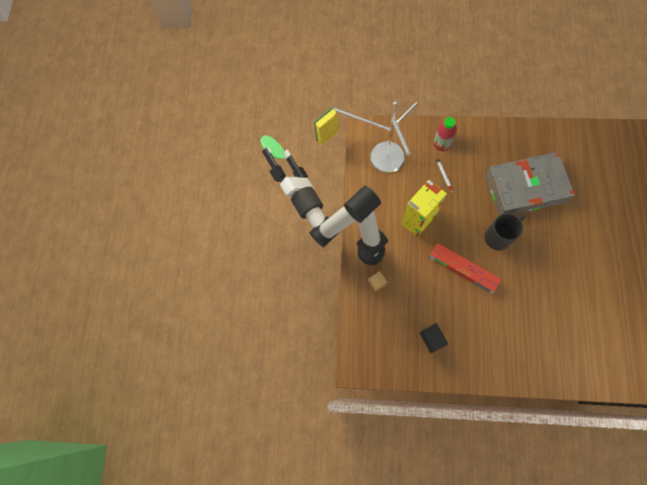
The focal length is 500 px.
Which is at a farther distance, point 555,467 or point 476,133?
point 555,467

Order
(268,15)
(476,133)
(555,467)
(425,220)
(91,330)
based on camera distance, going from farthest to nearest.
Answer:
(268,15), (91,330), (555,467), (476,133), (425,220)

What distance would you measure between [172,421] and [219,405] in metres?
0.207

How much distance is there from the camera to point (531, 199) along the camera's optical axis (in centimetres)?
145.7

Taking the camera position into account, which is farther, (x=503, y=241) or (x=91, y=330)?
(x=91, y=330)

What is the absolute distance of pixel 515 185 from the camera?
4.830 ft

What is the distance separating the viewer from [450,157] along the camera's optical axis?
1.573 meters

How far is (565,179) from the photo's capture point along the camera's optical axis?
146.9 centimetres

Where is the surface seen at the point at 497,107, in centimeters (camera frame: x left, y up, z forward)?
(-83.9, 65.0, 241.6)

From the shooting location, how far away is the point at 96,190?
2.412m

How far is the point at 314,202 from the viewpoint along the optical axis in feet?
4.646

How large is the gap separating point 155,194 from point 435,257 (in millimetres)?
1490

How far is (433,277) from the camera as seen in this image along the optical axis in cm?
146.9

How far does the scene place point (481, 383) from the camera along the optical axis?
54.26 inches

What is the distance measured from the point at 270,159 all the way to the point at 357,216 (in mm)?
392

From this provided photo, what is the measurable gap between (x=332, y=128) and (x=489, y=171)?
19.26 inches

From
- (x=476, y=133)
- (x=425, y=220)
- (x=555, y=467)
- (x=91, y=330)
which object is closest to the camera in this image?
(x=425, y=220)

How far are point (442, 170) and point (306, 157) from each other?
0.976 metres

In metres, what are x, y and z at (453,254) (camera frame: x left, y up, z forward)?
(-0.374, -0.034, 1.447)

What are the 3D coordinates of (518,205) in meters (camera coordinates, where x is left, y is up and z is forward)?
(-0.564, 0.107, 1.454)

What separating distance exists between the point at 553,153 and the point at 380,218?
1.796 ft

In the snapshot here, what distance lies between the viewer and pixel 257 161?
7.899ft

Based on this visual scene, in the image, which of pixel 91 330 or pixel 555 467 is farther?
pixel 91 330
